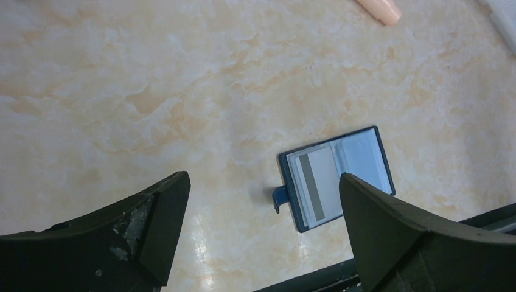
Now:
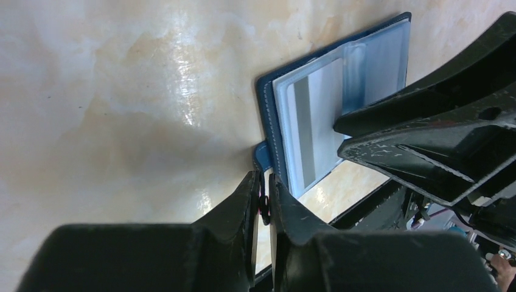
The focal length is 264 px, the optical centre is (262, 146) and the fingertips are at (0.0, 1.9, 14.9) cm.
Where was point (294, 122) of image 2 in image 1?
[302, 178]
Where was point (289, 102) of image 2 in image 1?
[297, 166]
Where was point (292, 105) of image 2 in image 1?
[300, 168]
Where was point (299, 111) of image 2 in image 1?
[305, 172]
